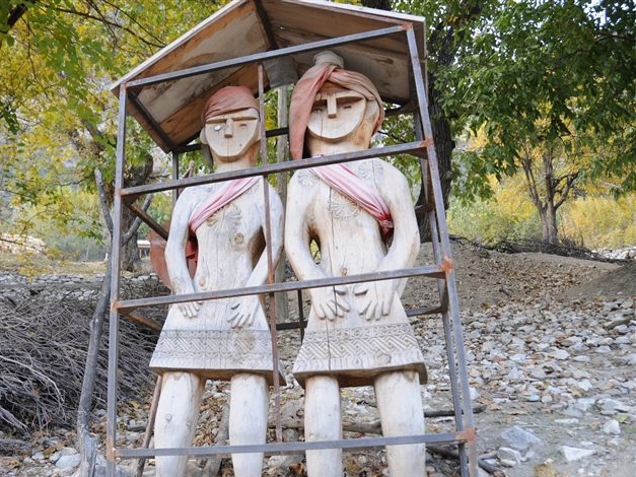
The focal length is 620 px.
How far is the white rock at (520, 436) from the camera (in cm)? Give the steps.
Opposite edges: (501, 431), (539, 444)
Real size ~ 20.2 cm
Apparent size = sqrt((539 - 501)**2 + (444 - 431)**2) = 40 px
Depth = focal length * real size / apparent size = 620 * 20.2 / 40 = 313.1 cm
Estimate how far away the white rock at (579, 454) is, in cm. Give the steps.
Opposite edges: (561, 448), (594, 452)
Real size ~ 15.8 cm
Apparent size = sqrt((594 - 561)**2 + (452 - 448)**2) = 33 px
Depth = focal length * real size / apparent size = 620 * 15.8 / 33 = 296.8 cm
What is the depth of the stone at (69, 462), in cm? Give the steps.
Opposite edges: (55, 463), (80, 460)
Real size ~ 14.1 cm
Apparent size = sqrt((80 - 55)**2 + (463 - 460)**2) = 25 px
Depth = focal length * real size / apparent size = 620 * 14.1 / 25 = 349.7 cm
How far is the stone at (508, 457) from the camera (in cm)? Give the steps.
Opposite edges: (497, 456), (521, 456)
Real size ~ 11.7 cm
Apparent size = 521 - 497 = 24 px
Depth = focal length * real size / apparent size = 620 * 11.7 / 24 = 302.2 cm
